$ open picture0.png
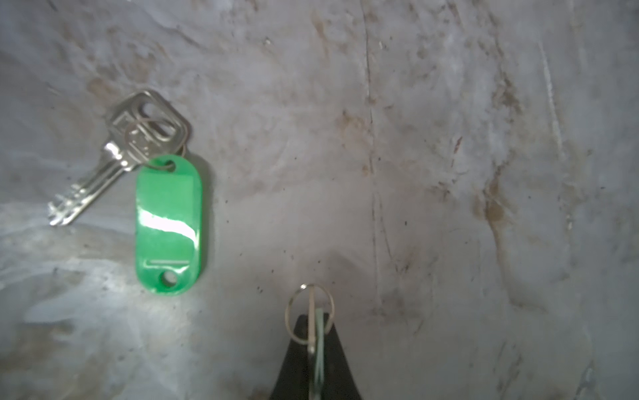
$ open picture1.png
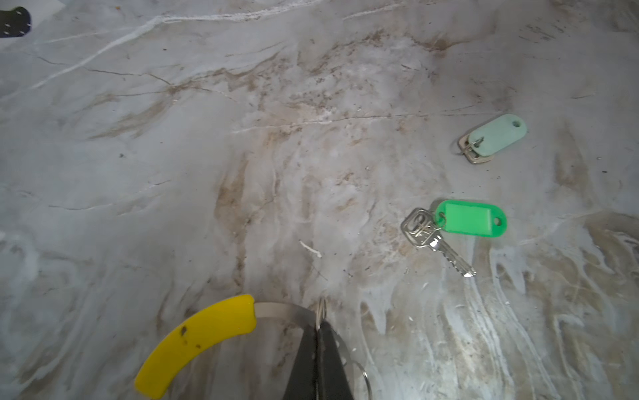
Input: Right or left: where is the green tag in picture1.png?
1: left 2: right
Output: 2: right
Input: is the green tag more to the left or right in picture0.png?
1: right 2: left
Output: 2: left
